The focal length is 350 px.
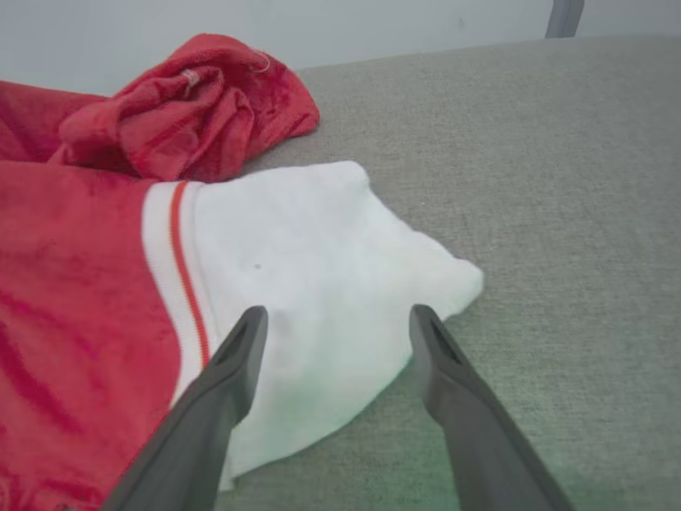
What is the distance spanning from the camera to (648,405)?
0.386 feet

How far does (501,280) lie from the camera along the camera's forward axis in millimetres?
148

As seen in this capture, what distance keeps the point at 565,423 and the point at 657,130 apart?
0.592ft

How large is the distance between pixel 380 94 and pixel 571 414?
0.693 ft

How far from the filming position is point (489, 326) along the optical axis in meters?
0.14

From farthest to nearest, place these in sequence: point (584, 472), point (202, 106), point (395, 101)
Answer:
point (395, 101) > point (202, 106) > point (584, 472)

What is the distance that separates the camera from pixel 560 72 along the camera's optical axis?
238 mm

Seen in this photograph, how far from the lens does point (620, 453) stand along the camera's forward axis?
0.11m

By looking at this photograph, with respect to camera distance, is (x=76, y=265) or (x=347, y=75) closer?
(x=76, y=265)

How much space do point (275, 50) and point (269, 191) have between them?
366 mm

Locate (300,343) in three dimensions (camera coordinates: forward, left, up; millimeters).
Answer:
(127, 15, -32)

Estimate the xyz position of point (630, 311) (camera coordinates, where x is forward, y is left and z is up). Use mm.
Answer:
(136, -112, -22)

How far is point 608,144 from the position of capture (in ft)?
0.63

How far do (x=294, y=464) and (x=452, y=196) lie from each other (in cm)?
13.6

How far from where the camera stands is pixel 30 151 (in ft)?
0.58

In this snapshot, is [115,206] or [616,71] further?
[616,71]

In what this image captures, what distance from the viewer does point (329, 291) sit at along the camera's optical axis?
137mm

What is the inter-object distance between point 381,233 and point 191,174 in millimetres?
109

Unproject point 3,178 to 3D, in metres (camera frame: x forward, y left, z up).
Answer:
(0.146, 0.150, 0.034)

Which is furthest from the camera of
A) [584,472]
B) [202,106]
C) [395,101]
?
[395,101]

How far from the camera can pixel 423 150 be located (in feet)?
0.66

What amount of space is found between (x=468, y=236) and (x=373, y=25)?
37.0 centimetres

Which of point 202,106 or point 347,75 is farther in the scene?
point 347,75
